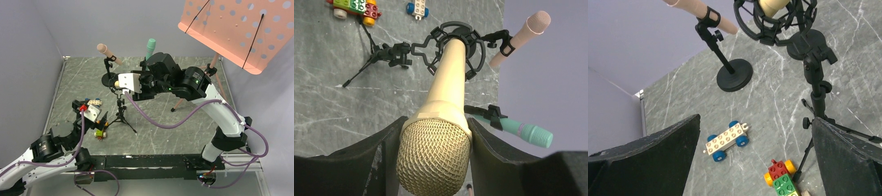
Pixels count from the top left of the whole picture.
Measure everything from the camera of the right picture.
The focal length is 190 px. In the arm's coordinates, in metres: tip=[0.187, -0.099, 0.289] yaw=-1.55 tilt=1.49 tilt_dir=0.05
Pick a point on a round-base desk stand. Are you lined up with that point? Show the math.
Round-base desk stand: at (734, 75)
Going straight down, the gripper lands at: (806, 183)
Offset right in the picture ≈ -0.172 m
Offset up in the picture ≈ 0.298 m
Picture right, in the arm's axes = (cos(yaw), sin(yaw)) = (cos(-1.55), sin(-1.55)) = (0.021, -1.000)
Picture up, in the arm's axes = (-sin(yaw), cos(yaw)) = (1.000, 0.021)
Move = offset right × picture right + offset up × picture up = -0.172 × (0.021, -1.000) + 0.298 × (1.000, 0.021) = (0.294, 0.178) m
Target = tip + move = (0.187, -0.099) + (0.294, 0.178) = (0.481, 0.079) m
Length of the move = √(0.294² + 0.178²) = 0.344 m
Lined up (within 0.02 m)? 0.344 ≥ 0.02, so no
